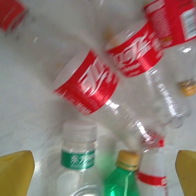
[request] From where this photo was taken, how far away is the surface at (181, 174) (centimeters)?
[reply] 8.5 centimeters
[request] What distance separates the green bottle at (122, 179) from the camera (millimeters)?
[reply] 213 millimeters
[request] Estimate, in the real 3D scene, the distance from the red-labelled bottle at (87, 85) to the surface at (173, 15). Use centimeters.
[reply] 15.0 centimeters
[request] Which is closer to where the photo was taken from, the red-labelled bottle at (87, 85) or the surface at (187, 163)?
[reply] The surface at (187, 163)
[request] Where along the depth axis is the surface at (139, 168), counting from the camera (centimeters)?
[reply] 26.6 centimeters
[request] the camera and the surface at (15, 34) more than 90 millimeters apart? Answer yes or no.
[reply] Yes
